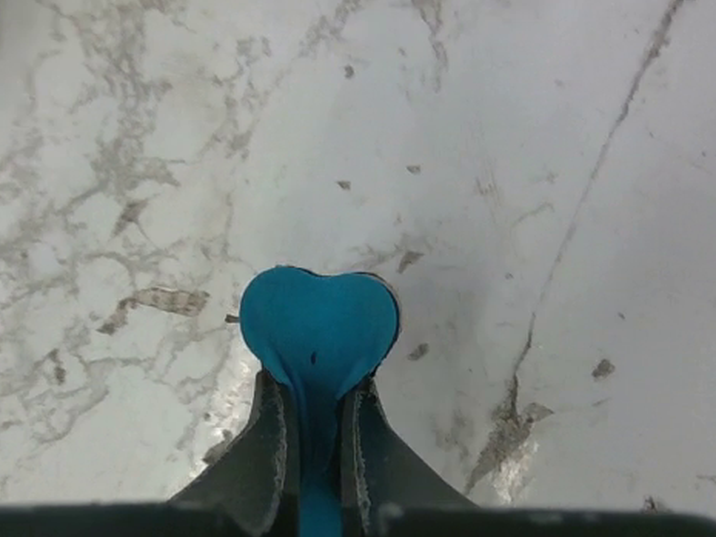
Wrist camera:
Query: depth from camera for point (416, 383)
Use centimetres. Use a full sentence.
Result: The distance from the camera to point (416, 383) is 19.3 cm.
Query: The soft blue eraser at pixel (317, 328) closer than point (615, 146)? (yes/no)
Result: Yes
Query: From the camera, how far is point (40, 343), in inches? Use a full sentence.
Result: The camera is separated from point (40, 343) by 8.3 in.
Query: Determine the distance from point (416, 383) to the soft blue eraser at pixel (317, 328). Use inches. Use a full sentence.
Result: Measured point to point, point (416, 383) and the soft blue eraser at pixel (317, 328) are 2.9 in apart.
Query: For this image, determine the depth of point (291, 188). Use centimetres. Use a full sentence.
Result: The camera sees point (291, 188) at a depth of 20.3 cm.
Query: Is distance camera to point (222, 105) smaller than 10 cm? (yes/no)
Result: No
